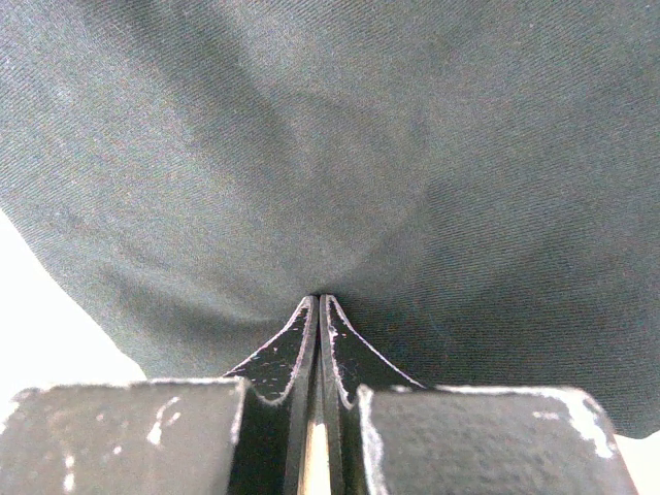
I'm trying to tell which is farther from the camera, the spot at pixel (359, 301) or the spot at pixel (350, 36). spot at pixel (359, 301)
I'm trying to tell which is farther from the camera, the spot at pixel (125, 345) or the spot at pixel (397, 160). spot at pixel (125, 345)
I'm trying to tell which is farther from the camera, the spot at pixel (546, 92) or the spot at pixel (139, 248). spot at pixel (139, 248)
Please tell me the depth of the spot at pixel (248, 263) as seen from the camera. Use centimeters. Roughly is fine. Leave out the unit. 13
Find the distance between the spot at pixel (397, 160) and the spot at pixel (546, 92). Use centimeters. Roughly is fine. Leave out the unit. 4
